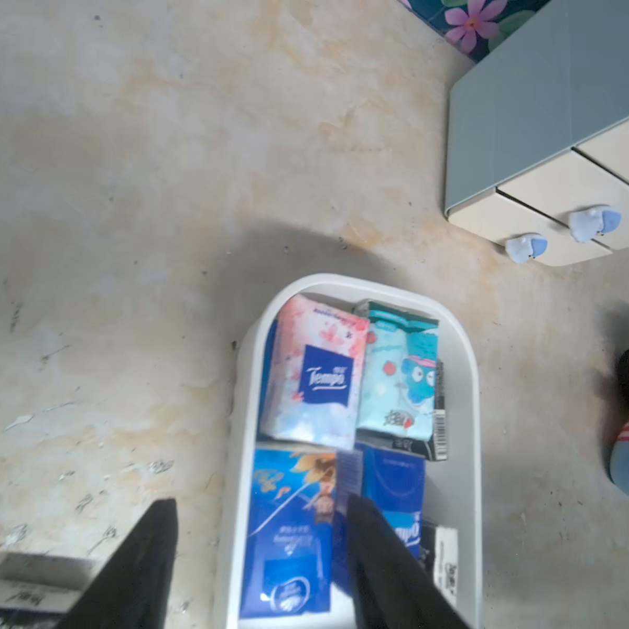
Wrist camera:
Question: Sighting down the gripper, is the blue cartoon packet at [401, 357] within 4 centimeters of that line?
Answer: No

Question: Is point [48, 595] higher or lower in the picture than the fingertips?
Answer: Point [48, 595] is lower in the picture.

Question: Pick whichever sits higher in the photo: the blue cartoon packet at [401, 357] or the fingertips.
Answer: The blue cartoon packet at [401, 357] is higher in the photo.

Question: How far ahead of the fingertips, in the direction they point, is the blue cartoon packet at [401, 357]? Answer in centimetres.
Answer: Around 12.0 centimeters to go.

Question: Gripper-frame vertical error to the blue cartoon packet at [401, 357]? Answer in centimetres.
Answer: It's 3.1 centimeters down.

